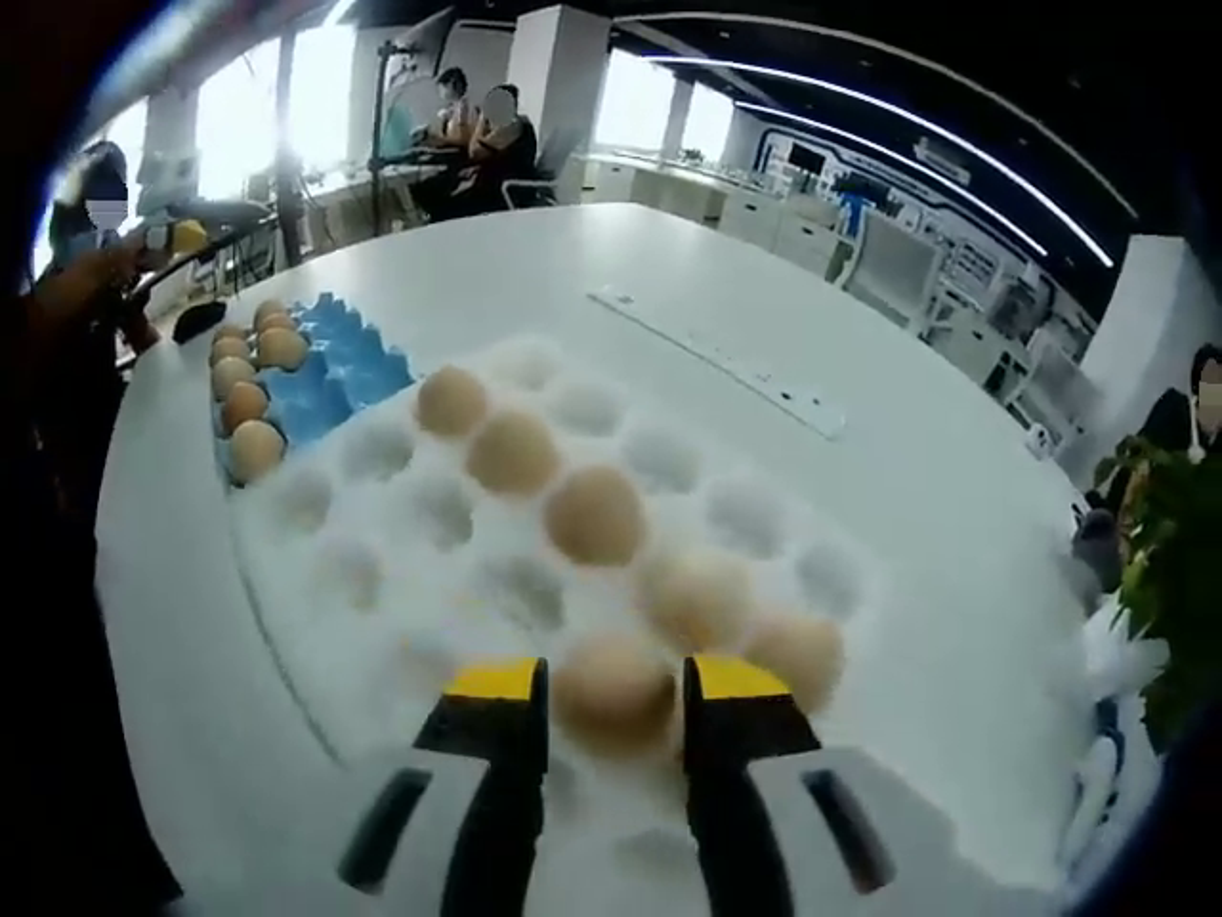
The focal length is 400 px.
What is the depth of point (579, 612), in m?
0.145
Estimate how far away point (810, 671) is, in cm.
12.2
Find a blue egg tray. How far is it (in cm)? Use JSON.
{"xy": [350, 371], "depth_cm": 21.9}
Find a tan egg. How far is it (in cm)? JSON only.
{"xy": [596, 514], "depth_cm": 16.0}
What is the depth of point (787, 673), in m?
0.124
